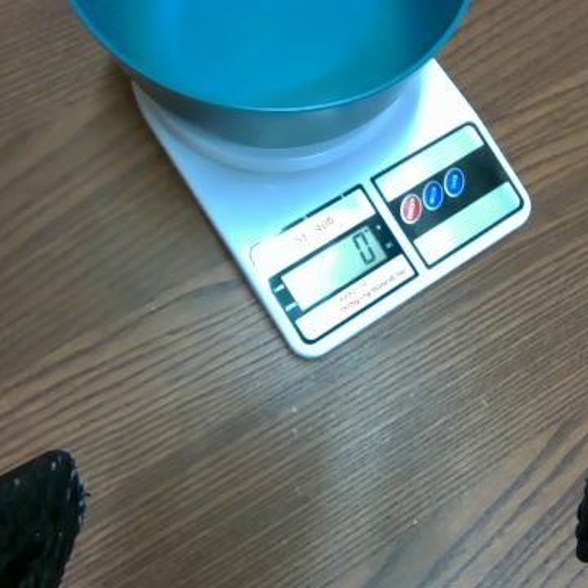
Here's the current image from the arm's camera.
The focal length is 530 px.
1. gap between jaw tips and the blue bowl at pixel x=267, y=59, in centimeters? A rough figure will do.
About 23cm
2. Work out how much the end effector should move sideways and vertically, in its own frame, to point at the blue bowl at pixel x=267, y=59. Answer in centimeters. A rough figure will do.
Left: 4cm, then up: 6cm
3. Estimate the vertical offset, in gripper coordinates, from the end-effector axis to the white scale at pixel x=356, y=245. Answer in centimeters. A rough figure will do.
Down: 2cm
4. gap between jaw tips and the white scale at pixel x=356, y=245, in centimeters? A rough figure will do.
About 18cm
